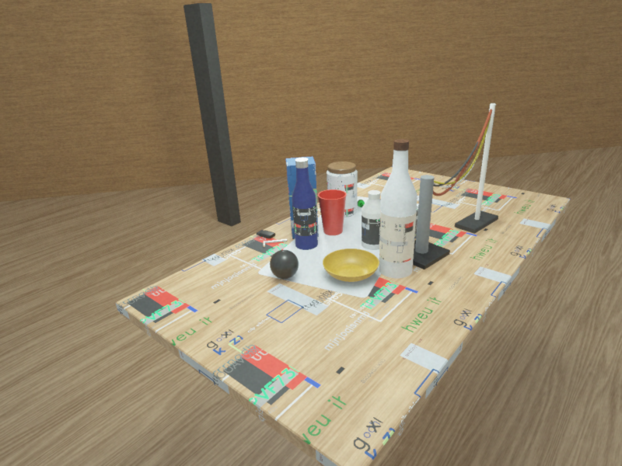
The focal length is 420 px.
Could you tell me how far apart the jar at <344, 182> and the cup at <332, 210> really are? Give it in cm. Format: JSON
=> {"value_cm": 13.3}
Quick one: the bottle at <398, 217> nearer the lens than the cup at <332, 210>? Format: JSON
=> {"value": true}
Give the depth of the point at <576, 324> relative to the camera. Give it in cm. Format: JSON
=> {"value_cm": 174.2}
Straight-line distance, the bottle at <398, 217> to the point at <299, 244>? Give it in cm. Format: JSON
=> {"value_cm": 30.1}
